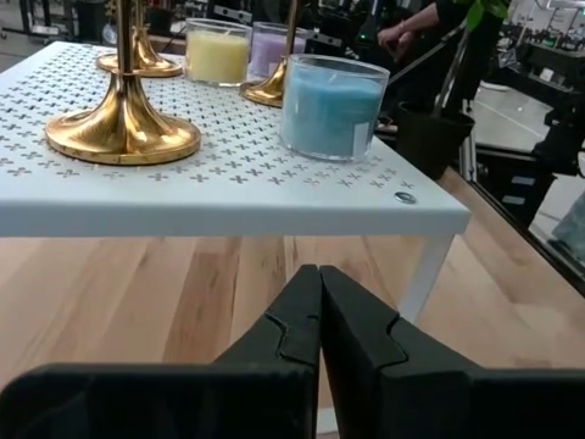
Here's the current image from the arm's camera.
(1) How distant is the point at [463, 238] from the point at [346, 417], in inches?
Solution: 17.4
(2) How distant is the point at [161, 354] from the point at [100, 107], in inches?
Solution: 6.8
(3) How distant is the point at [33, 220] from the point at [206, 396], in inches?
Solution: 5.0
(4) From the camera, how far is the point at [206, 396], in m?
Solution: 0.035
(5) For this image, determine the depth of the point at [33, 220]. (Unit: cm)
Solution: 13.1
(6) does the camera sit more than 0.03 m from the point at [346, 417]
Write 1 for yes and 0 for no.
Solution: 1
